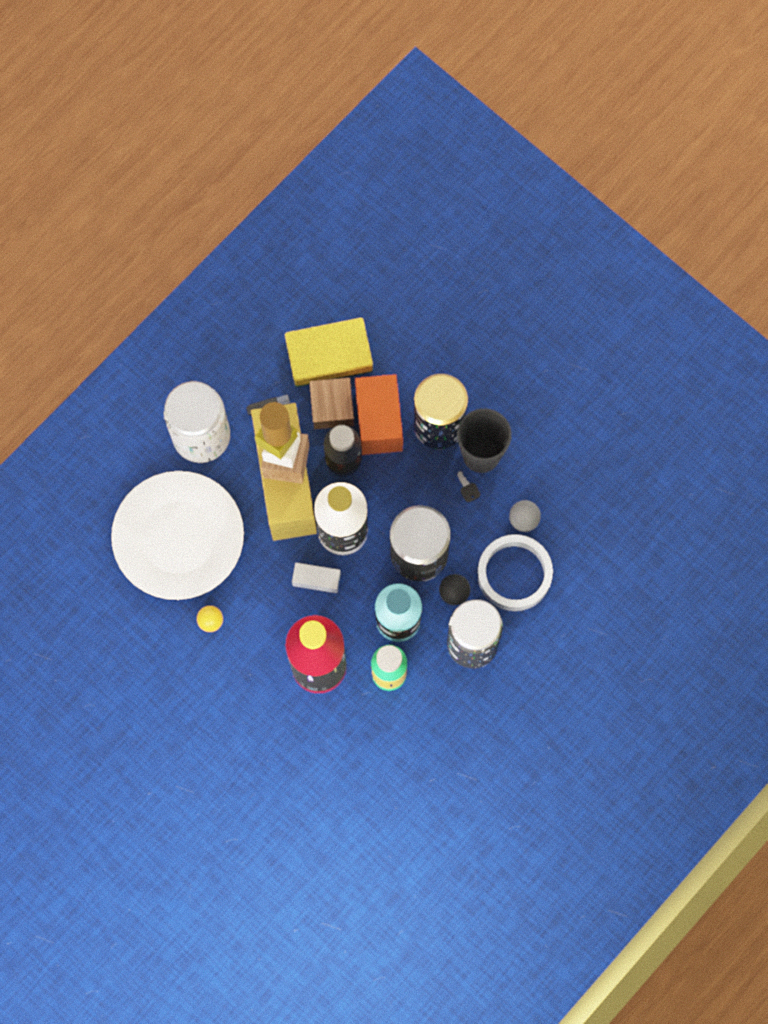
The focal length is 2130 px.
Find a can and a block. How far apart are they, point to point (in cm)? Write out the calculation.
Can: pixel (419, 543), depth ≈ 261.3 cm
Block: pixel (316, 578), depth ≈ 269.2 cm
Difference in the image plane ≈ 13.7 cm
Depth difference = 269.2 - 261.3 = 7.9 cm
Total distance = sqrt(difference in the image plane^2 + depth difference^2) = sqrt(13.7^2 + 7.9^2) = 15.8 cm
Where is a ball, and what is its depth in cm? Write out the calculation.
Pixel: (525, 515)
Opposite edges: (509, 515), (540, 515)
Apparent size = 540 - 509 = 31 px
True size ≈ 3.9 cm
Depth = focal length * true size / apparent size = 2130 * 3.9 / 31 = 268.0 cm
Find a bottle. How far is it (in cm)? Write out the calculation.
Pixel: (398, 612)
Opposite edges: (376, 612), (420, 612)
Apparent size = 420 - 376 = 44 px
True size ≈ 5.4 cm
Depth = focal length * true size / apparent size = 2130 * 5.4 / 44 = 261.4 cm
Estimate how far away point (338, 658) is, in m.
2.54
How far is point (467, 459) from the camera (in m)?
2.69
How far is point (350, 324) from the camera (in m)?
2.77
